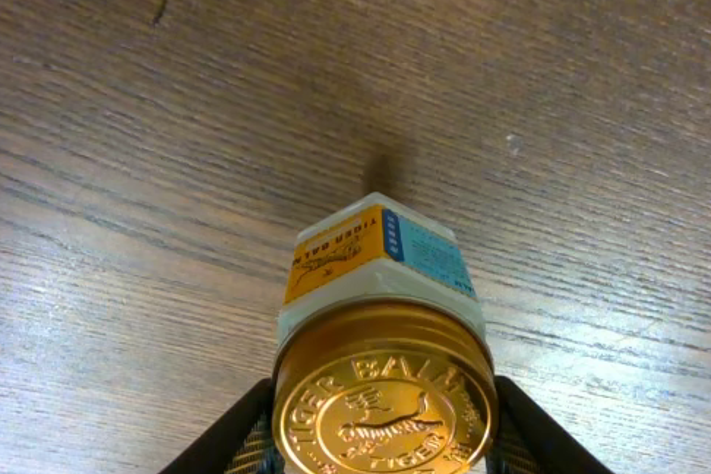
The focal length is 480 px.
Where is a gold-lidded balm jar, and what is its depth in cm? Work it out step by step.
Position in the image: (385, 405)
Edge pixels: (281, 343), (483, 343)
Apparent size = 483 - 281 = 202 px
Physical size ≈ 3.6 cm
Depth = focal length * physical size / apparent size = 480 * 3.6 / 202 = 8.6 cm
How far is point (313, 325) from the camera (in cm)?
8.3
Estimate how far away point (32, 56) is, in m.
0.117
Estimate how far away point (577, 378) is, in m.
0.166
